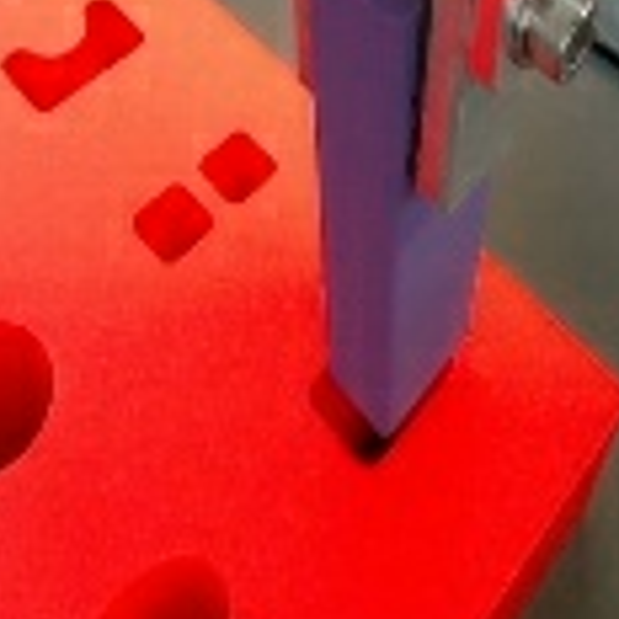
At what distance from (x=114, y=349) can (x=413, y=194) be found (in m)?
0.101

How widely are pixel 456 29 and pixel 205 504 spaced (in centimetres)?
11.4

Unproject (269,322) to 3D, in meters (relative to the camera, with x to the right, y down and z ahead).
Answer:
(-0.010, 0.002, 0.223)

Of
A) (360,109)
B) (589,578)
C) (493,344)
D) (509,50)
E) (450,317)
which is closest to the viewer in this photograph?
(509,50)

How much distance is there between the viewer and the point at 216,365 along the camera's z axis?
21.6 centimetres

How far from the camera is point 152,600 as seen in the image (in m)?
0.196

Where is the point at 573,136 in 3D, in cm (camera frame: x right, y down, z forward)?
(10.6, -5.2, 32.8)

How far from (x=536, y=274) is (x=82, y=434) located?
0.165m

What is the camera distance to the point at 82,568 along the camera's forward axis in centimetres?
19.0

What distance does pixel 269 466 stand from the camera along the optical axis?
203 millimetres

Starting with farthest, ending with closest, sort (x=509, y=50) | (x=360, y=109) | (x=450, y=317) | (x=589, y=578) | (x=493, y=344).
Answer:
(x=589, y=578) → (x=493, y=344) → (x=450, y=317) → (x=360, y=109) → (x=509, y=50)

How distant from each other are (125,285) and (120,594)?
0.066 metres

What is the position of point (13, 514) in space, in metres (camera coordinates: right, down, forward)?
(-0.068, 0.035, 0.196)

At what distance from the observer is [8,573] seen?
18.9cm

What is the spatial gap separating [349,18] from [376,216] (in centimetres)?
3.2

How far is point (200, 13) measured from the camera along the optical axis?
28.2 cm

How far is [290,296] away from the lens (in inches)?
8.93

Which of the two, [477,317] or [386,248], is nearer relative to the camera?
[386,248]

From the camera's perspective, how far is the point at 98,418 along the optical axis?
0.208 m

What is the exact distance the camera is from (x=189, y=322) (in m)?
0.222

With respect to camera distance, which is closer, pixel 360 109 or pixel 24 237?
pixel 360 109

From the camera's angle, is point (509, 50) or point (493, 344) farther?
point (493, 344)

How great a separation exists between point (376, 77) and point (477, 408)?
100 millimetres
